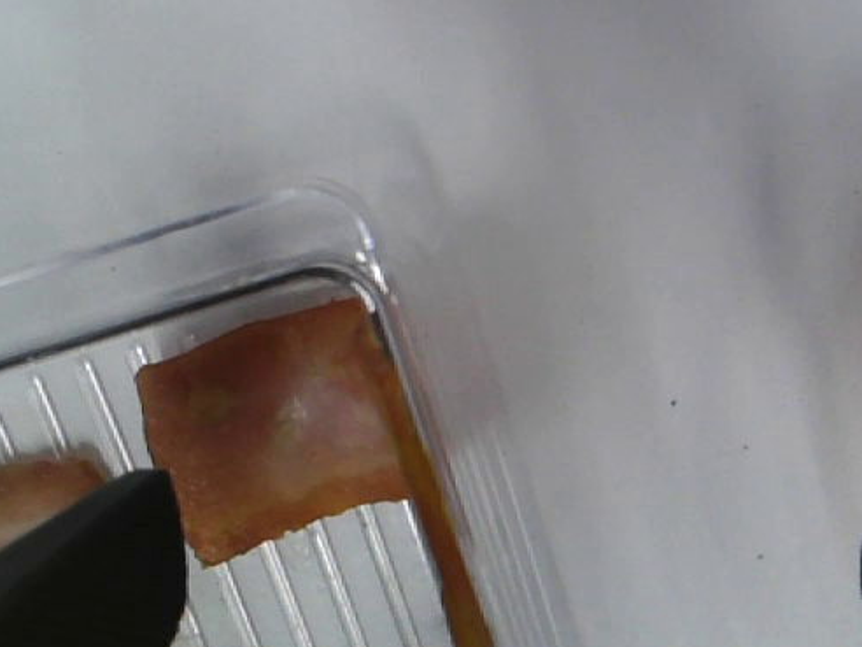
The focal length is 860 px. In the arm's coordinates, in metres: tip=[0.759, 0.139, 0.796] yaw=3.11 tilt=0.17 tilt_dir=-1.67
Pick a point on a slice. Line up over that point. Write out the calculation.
Slice: pixel (11, 498)
Going straight down, the gripper lands at: (515, 390)
Offset right in the picture ≈ -0.101 m
Offset up in the picture ≈ -0.021 m
Picture right, in the arm's axes = (cos(yaw), sin(yaw)) = (cos(3.11), sin(3.11)) = (-1.000, 0.032)
Picture up, in the arm's axes = (-sin(yaw), cos(yaw)) = (-0.032, -1.000)
Move = offset right * picture right + offset up * picture up = -0.101 * (-1.000, 0.032) + (-0.021) * (-0.032, -1.000) = (0.102, 0.018) m
New position = tip + move = (0.759, 0.139) + (0.102, 0.018) = (0.861, 0.157) m
Distance to move = sqrt(0.102^2 + 0.018^2) = 0.104 m
Lined up before the move (within 0.02 m)? 0.104 >= 0.02, so no
